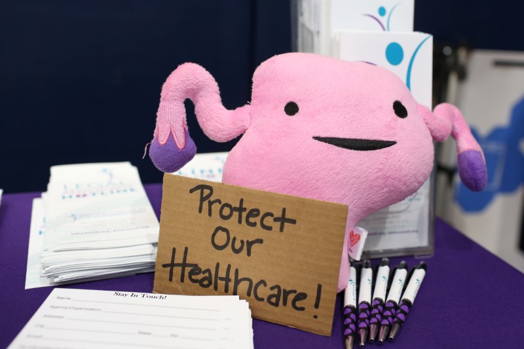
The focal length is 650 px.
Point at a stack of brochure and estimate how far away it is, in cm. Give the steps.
Position in the image: (91, 225)
Edge pixels: (28, 267), (145, 191)
Apparent size = √((145 − 28)² + (267 − 191)²) = 140 px
Physical size ≈ 14.1 cm
Distance from the camera = focal length × physical size / apparent size = 650 × 14.1 / 140 = 65.5 cm
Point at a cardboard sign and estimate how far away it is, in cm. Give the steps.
Position in the image: (251, 250)
Edge pixels: (161, 220), (336, 277)
Apparent size = √((336 − 161)² + (277 − 220)²) = 184 px
Physical size ≈ 15.2 cm
Distance from the camera = focal length × physical size / apparent size = 650 × 15.2 / 184 = 53.7 cm
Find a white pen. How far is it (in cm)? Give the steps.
Position in the image: (378, 298)
Edge pixels: (371, 341), (385, 258)
Apparent size = √((385 − 371)² + (341 − 258)²) = 84 px
Physical size ≈ 7.4 cm
Distance from the camera = focal length × physical size / apparent size = 650 × 7.4 / 84 = 57.3 cm
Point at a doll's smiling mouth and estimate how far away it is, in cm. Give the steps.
Position in the image: (355, 143)
Edge pixels: (313, 139), (395, 143)
Apparent size = √((395 − 313)² + (143 − 139)²) = 82 px
Physical size ≈ 6.8 cm
Distance from the camera = focal length × physical size / apparent size = 650 × 6.8 / 82 = 53.9 cm
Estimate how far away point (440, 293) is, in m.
0.602
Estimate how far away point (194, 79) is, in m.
0.569
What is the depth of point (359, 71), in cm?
56.4
